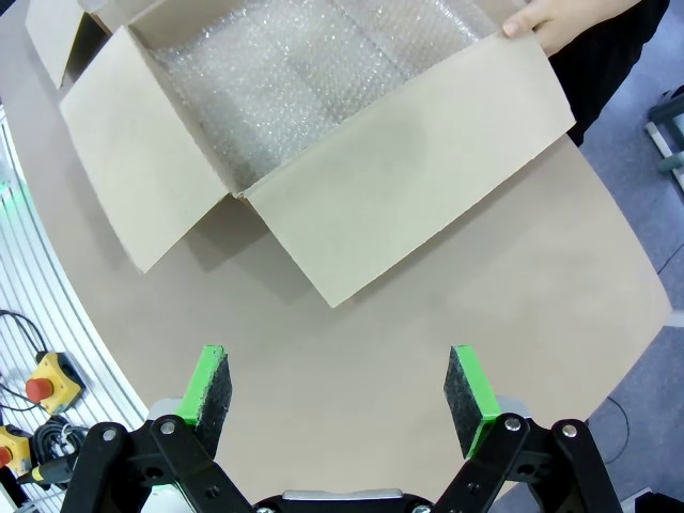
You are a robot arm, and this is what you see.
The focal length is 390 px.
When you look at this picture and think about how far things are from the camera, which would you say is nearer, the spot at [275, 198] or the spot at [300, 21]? The spot at [275, 198].
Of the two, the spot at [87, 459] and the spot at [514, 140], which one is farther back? The spot at [514, 140].
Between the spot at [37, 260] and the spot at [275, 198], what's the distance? 21.8 inches.
